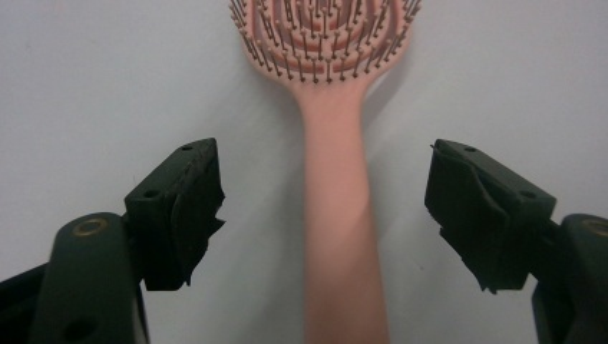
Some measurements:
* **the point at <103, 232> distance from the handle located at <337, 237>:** 63mm
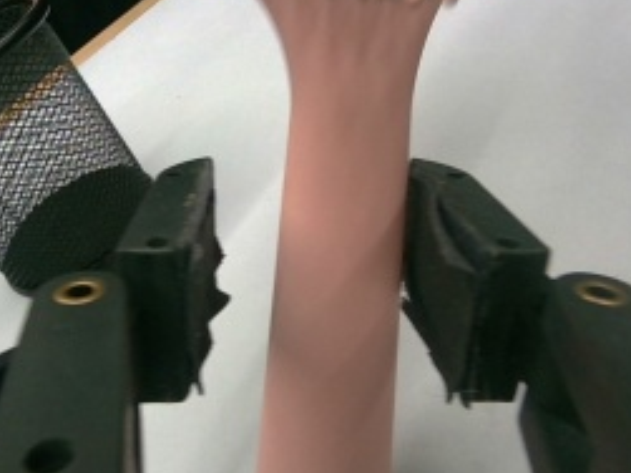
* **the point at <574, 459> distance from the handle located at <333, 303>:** 42mm
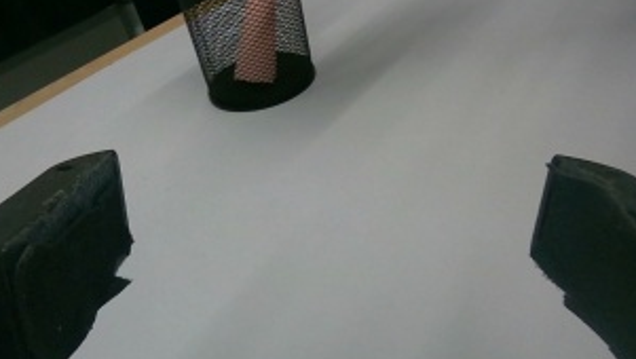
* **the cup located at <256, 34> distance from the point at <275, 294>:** 177mm
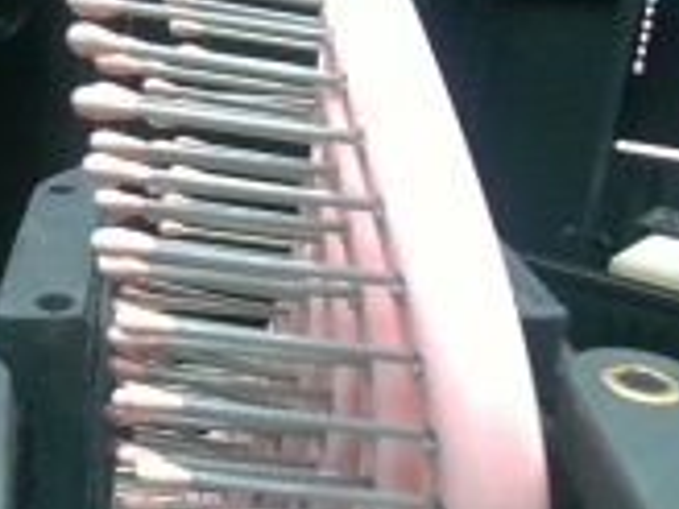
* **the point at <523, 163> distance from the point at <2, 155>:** 984mm
